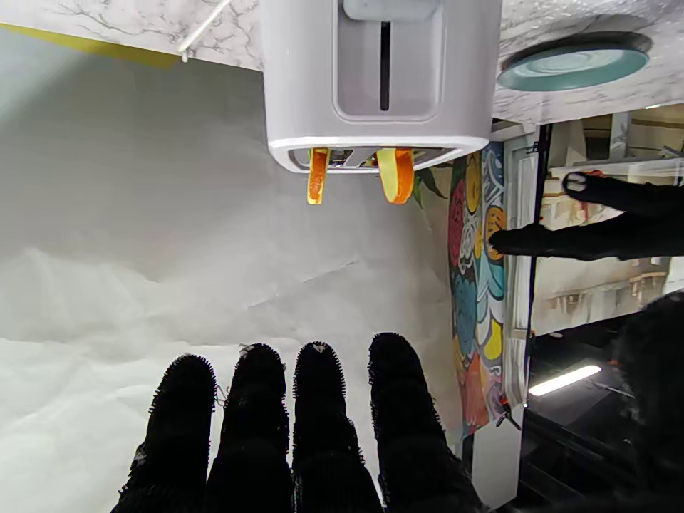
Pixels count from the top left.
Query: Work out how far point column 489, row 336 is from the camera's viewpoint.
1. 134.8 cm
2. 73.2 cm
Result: 1
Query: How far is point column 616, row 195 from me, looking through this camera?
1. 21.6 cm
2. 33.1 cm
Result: 2
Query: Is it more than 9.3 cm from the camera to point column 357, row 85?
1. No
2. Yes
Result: 2
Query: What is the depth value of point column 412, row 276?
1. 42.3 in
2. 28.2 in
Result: 1
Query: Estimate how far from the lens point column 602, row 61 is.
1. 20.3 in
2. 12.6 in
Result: 1
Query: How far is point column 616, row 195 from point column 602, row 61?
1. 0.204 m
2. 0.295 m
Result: 2
